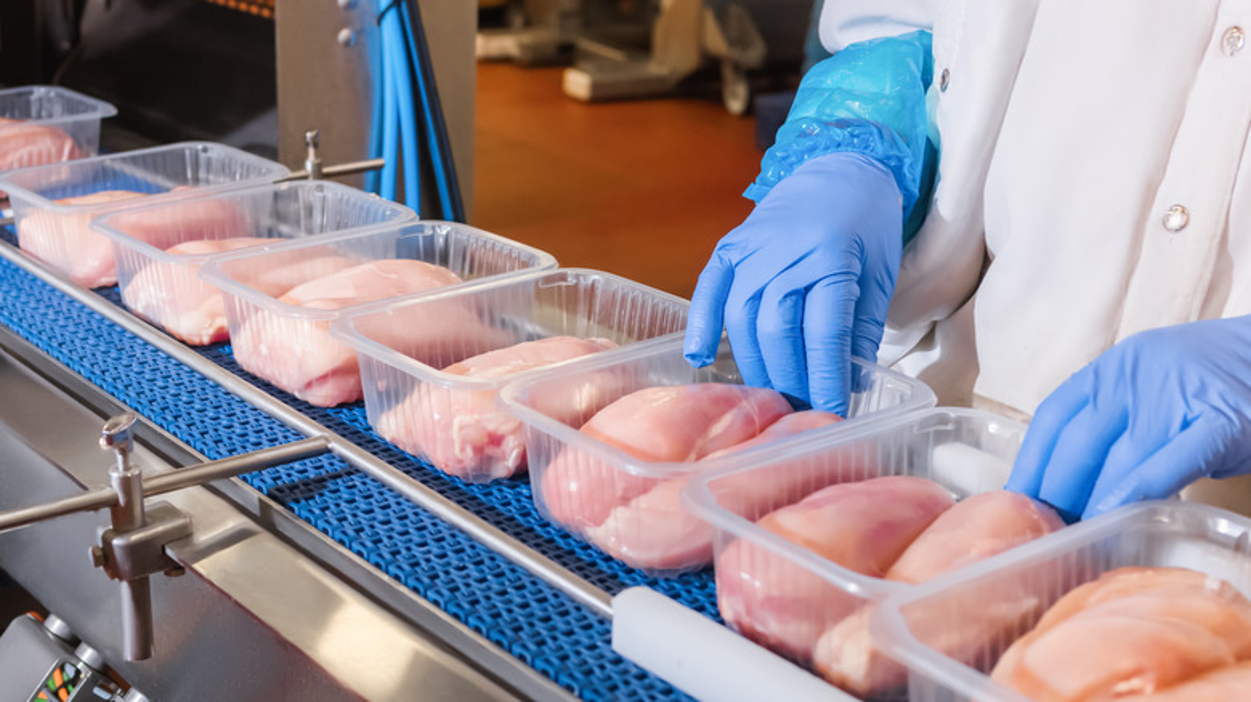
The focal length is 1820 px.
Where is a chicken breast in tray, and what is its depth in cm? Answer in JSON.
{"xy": [315, 343], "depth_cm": 105.6}
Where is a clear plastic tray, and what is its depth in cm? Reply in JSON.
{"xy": [648, 475], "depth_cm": 88.3}
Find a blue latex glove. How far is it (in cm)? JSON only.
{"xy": [804, 281], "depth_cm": 101.6}
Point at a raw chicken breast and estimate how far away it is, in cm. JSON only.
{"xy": [688, 532], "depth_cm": 89.3}
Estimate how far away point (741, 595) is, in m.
0.842
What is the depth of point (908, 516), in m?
0.877
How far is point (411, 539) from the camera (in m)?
0.931
